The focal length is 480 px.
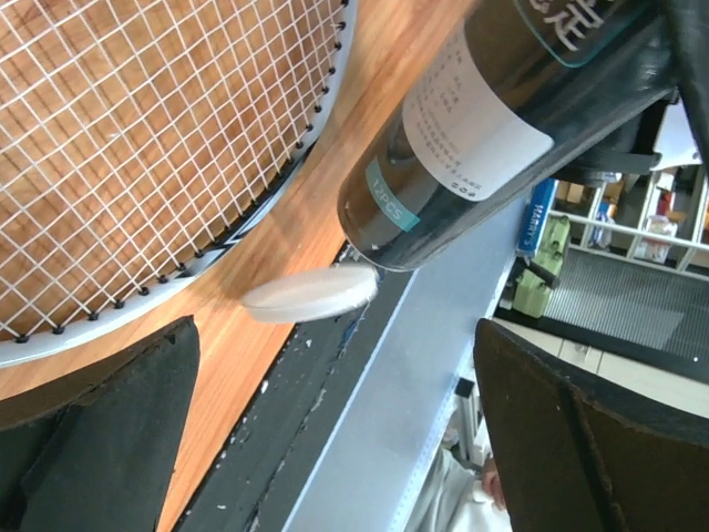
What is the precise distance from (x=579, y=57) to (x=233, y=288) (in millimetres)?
169

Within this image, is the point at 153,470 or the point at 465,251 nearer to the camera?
the point at 153,470

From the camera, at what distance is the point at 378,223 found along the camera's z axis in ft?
0.684

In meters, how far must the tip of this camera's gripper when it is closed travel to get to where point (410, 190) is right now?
0.069

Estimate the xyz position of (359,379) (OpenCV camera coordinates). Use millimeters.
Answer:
(4, 93, 393)

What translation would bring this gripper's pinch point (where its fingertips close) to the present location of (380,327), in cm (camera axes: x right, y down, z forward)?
(2.7, 3.3, 25.3)

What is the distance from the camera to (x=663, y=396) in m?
3.822

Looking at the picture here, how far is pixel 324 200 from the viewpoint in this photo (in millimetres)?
279

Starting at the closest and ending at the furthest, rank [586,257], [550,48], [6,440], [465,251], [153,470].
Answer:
[6,440] < [153,470] < [550,48] < [465,251] < [586,257]

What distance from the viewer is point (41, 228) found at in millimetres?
139

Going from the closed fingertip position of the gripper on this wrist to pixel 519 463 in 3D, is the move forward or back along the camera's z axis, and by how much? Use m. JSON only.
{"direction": "back", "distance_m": 0.040}

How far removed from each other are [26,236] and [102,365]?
63 mm

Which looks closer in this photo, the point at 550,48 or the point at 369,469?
the point at 550,48

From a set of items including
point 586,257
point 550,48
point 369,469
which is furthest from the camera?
point 586,257

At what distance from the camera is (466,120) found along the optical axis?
16.0cm

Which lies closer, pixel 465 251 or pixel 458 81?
pixel 458 81

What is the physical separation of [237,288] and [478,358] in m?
0.129

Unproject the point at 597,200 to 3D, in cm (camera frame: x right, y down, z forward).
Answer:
(225.6, -61.2, 450.0)

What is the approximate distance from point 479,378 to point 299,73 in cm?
15.6

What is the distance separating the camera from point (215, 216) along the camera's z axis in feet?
0.655

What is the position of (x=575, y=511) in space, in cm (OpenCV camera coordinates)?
(3.9, 4.3, 8.5)

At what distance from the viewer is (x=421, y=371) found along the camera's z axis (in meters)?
0.561

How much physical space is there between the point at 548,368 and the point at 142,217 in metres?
0.141

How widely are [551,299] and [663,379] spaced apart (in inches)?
42.08

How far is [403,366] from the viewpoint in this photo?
49.0cm

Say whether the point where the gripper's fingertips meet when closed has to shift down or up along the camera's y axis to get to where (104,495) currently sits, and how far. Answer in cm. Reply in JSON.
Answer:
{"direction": "down", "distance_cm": 2.4}

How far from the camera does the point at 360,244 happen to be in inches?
8.85
